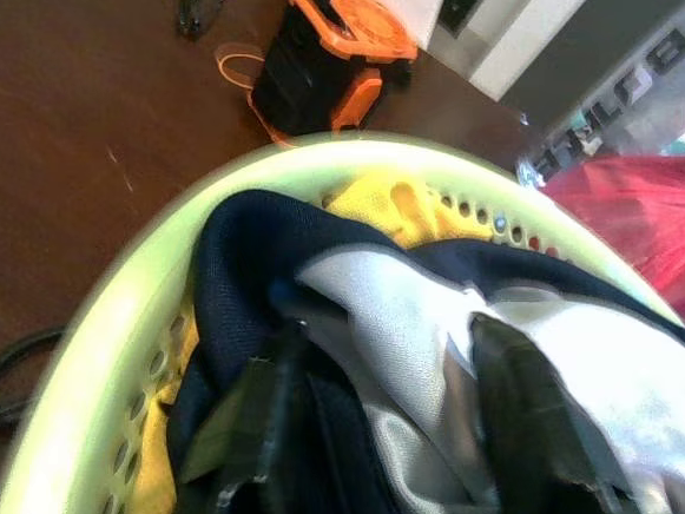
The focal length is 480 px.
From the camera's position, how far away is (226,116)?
26.9 cm

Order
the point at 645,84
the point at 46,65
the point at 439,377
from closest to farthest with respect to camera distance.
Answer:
the point at 439,377 → the point at 46,65 → the point at 645,84

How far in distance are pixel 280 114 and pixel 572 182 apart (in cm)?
21.8

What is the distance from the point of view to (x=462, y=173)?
0.21 meters

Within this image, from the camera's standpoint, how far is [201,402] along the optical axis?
10.0 centimetres

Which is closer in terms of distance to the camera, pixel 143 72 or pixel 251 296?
pixel 251 296

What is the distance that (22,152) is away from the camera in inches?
8.01

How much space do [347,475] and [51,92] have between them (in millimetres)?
224

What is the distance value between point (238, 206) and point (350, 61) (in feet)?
0.54

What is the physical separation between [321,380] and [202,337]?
0.091 feet

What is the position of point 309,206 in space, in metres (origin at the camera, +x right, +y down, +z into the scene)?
(-0.008, -0.012, 0.119)

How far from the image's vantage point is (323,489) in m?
0.09

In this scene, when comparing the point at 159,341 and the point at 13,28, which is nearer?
the point at 159,341

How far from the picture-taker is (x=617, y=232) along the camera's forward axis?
31.6 cm

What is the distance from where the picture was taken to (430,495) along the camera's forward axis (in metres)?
0.09

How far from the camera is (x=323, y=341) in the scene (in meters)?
0.10

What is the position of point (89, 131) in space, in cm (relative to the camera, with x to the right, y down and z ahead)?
(-11.7, -5.8, 22.4)

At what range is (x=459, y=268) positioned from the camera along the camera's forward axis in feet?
0.53

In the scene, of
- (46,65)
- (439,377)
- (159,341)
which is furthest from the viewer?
(46,65)

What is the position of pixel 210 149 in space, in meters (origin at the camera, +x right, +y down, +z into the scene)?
(-0.068, -0.056, 0.250)

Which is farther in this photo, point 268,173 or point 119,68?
point 119,68

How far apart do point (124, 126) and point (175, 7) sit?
10.9 centimetres

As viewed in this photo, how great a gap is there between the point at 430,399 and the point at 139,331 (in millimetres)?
66
